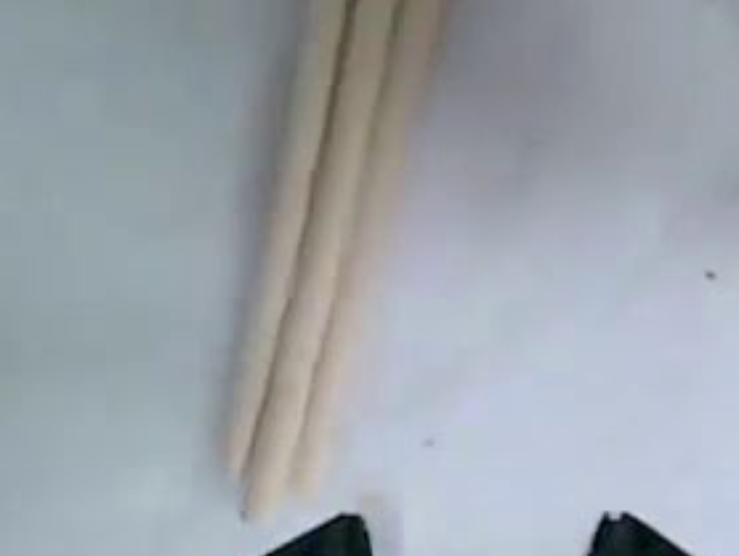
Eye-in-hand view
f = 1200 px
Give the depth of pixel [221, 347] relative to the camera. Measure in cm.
around 16.7cm
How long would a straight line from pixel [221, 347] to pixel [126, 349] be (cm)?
around 1.3cm
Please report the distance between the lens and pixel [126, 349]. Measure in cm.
around 16.5cm
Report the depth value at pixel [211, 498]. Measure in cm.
around 16.8cm
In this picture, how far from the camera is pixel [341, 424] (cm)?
around 17.0cm
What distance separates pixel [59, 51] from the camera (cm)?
around 16.1cm
